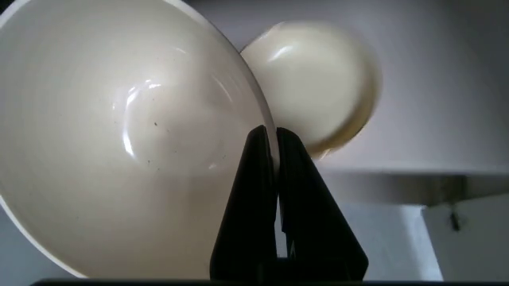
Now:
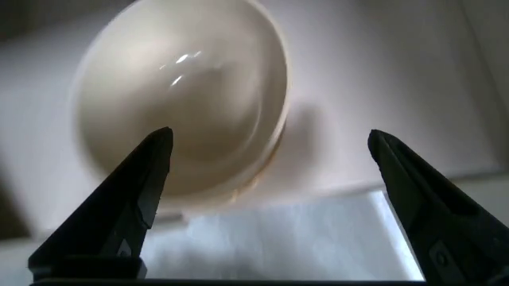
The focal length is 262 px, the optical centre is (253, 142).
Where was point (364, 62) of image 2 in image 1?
[439, 66]
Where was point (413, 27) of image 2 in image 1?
[492, 41]
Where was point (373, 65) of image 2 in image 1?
[447, 70]
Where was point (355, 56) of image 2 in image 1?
[431, 60]
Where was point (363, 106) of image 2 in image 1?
[433, 104]
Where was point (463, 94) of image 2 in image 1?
out of view
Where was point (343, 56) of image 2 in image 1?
[418, 59]
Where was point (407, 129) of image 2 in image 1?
[474, 131]
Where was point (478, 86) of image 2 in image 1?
out of view
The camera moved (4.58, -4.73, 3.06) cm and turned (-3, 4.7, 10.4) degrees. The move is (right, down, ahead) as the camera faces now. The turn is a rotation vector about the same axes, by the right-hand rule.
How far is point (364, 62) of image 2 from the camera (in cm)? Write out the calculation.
In image 1: (439, 66)
Lens distortion: small
Corrected for the turn = (439, 66) rotated by (3, -4.7, -10.4) degrees = (395, 26)
Parallax in y = 26 − 62 = -36 px
Pixels from centre = 26 − 142 = -116 px
Depth = (focal length × move down − pixels from centre × move ahead) / parallax = (262 × (-4.73) − (-116) × 3.06) / (-36) = (-1239.26 − (-354.96)) / (-36) = -884.3 / (-36) = 24.6 cm
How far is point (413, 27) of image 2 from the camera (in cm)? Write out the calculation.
In image 1: (492, 41)
Lens distortion: small
Corrected for the turn = (492, 41) rotated by (3, -4.7, -10.4) degrees = (439, -6)
Parallax in y = -6 − 27 = -33 px
Pixels from centre = -6 − 142 = -148 px
Depth = (focal length × move down − pixels from centre × move ahead) / parallax = (262 × (-4.73) − (-148) × 3.06) / (-33) = (-1239.26 − (-452.88)) / (-33) = -786.38 / (-33) = 23.8 cm
